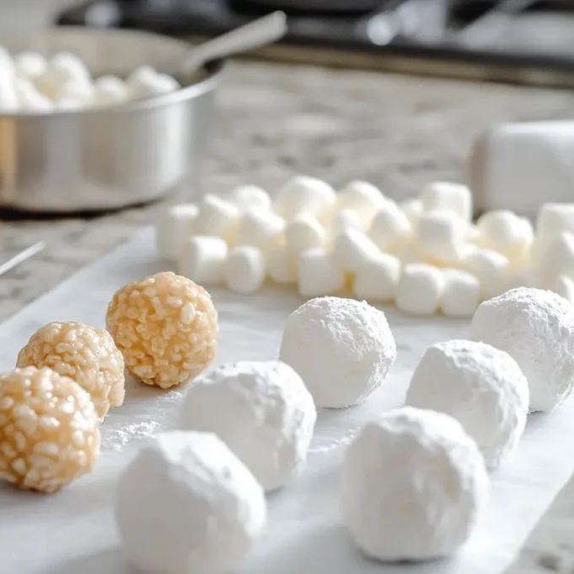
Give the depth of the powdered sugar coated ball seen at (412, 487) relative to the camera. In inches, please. 20.8 inches.
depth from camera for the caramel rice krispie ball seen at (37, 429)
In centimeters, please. 55.6 centimeters.
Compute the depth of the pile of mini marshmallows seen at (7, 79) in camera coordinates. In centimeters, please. 79.1 centimeters.
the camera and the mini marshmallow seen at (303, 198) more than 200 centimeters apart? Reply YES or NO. NO.
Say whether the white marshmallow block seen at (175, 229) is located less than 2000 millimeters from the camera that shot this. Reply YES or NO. YES.
